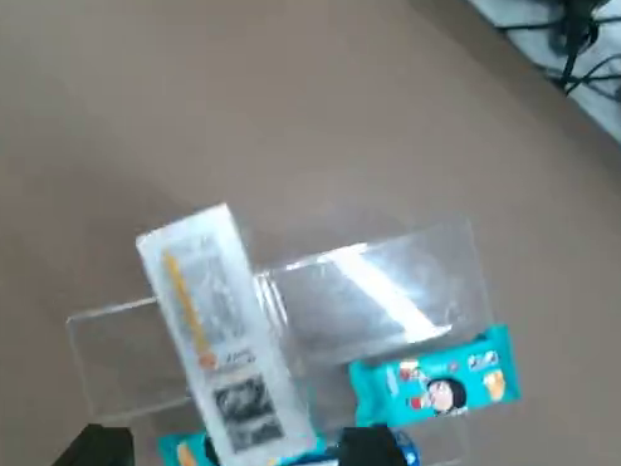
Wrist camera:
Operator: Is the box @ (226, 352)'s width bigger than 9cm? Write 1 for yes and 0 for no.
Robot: 0
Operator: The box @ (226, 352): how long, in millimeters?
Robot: I'd put the box @ (226, 352) at 95mm.
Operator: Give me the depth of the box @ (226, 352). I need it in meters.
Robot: About 0.177m from the camera.
